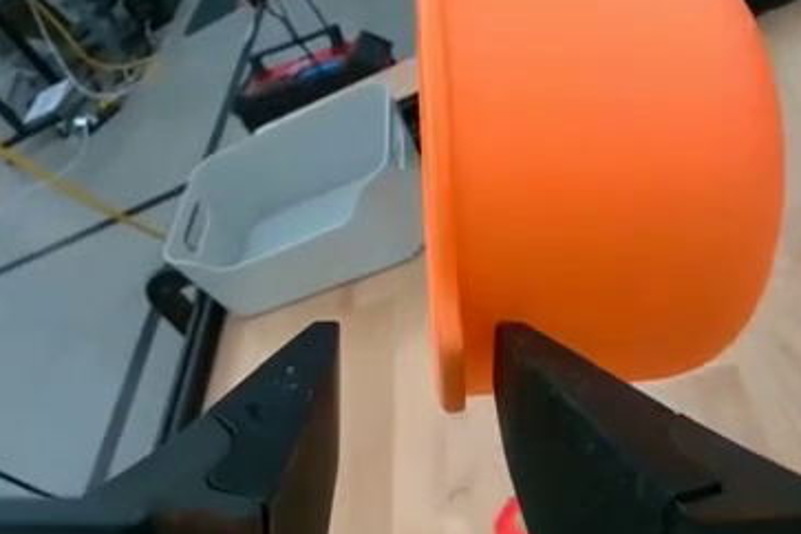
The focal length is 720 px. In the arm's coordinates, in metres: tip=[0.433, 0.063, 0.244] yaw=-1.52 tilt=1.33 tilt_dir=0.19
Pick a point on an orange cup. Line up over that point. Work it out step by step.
Orange cup: at (603, 126)
Spot straight below the gripper: below the picture
Offset right in the picture ≈ 0.040 m
Offset up in the picture ≈ 0.031 m
Picture right, in the arm's axes = (cos(yaw), sin(yaw)) = (cos(-1.52), sin(-1.52)) = (0.051, -0.999)
Picture up, in the arm's axes = (-sin(yaw), cos(yaw)) = (0.999, 0.051)
Move = offset right × picture right + offset up × picture up = 0.040 × (0.051, -0.999) + 0.031 × (0.999, 0.051) = (0.033, -0.038) m
Target = tip + move = (0.433, 0.063) + (0.033, -0.038) = (0.466, 0.025) m
Length of the move = √(0.033² + (-0.038)²) = 0.050 m
Lined up before the move (within 0.02 m)? 0.050 ≥ 0.02, so no
